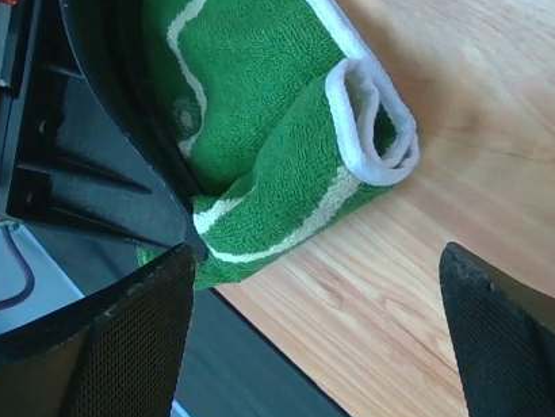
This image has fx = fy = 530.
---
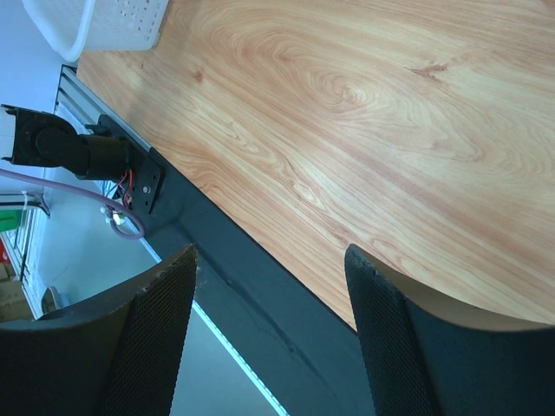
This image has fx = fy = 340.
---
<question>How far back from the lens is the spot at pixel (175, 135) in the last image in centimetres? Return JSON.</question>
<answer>{"value_cm": 42.9}</answer>
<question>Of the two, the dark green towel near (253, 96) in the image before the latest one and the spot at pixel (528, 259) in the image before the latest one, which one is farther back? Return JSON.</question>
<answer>{"value": "dark green towel near (253, 96) in the image before the latest one"}</answer>
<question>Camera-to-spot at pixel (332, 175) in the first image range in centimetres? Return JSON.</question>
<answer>{"value_cm": 16.3}</answer>
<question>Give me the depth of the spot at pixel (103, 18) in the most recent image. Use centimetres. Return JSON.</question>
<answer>{"value_cm": 36.1}</answer>
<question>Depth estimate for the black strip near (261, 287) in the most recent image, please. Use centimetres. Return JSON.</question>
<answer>{"value_cm": 34.2}</answer>
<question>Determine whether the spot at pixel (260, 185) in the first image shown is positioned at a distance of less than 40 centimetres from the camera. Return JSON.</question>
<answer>{"value": true}</answer>
